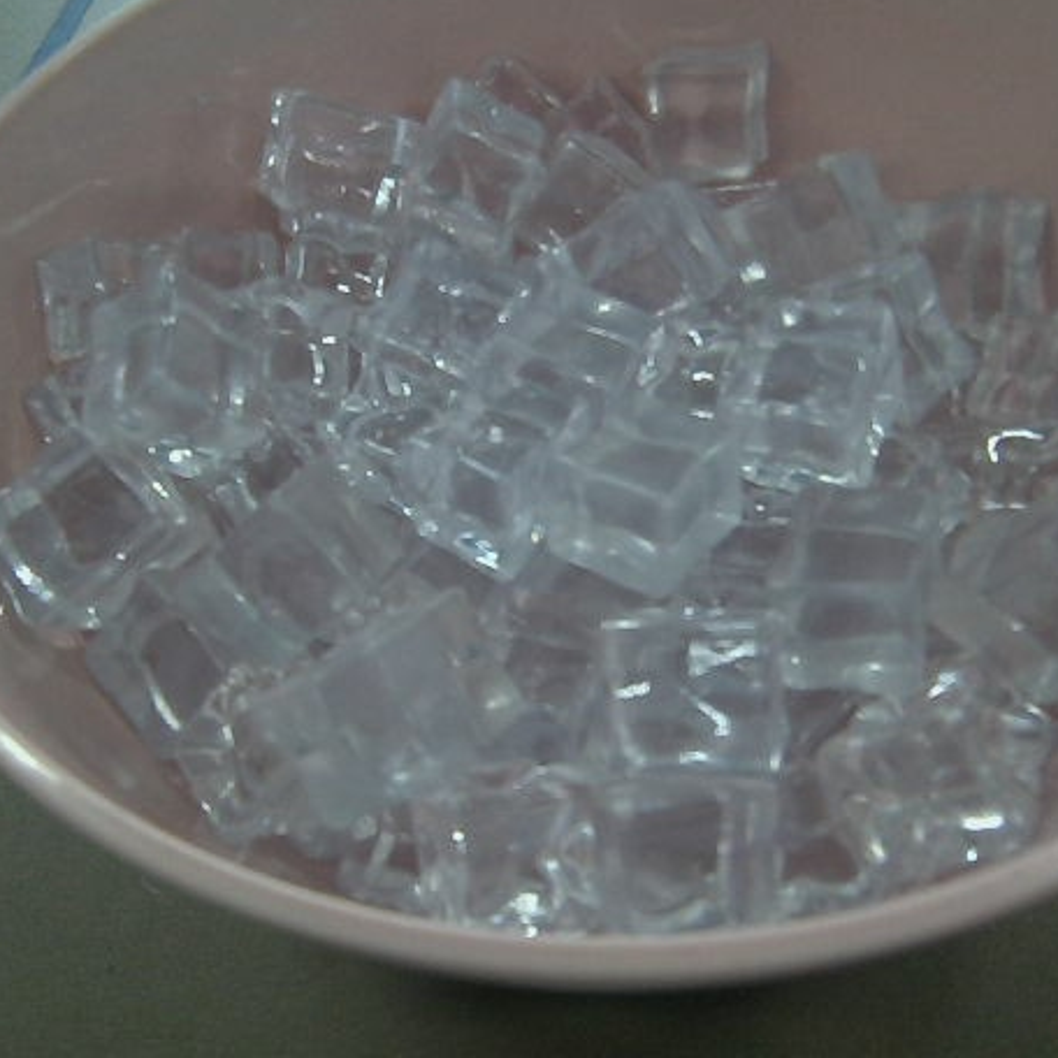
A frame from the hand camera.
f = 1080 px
Input: i need the depth for the ice near (x=706, y=93)
Output: Its depth is about 22.1 cm.
Input: will need to grip the ice near (x=706, y=93), how wide is it
Output: Just about 2.2 cm.
